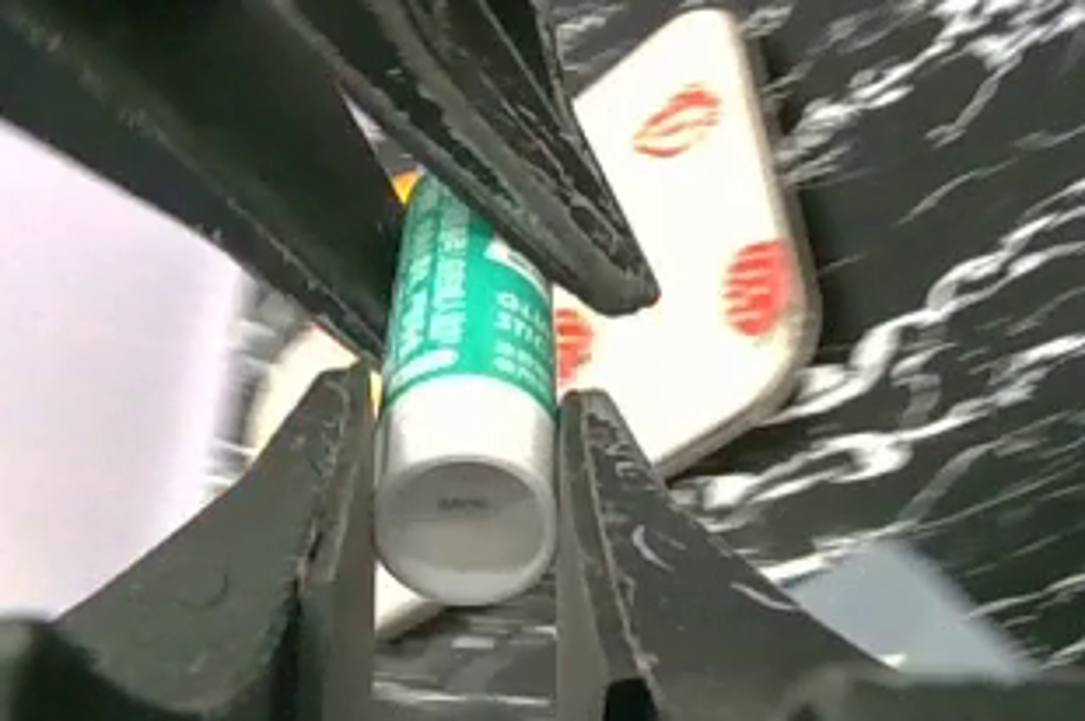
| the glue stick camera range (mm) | 129 |
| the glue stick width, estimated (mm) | 17 |
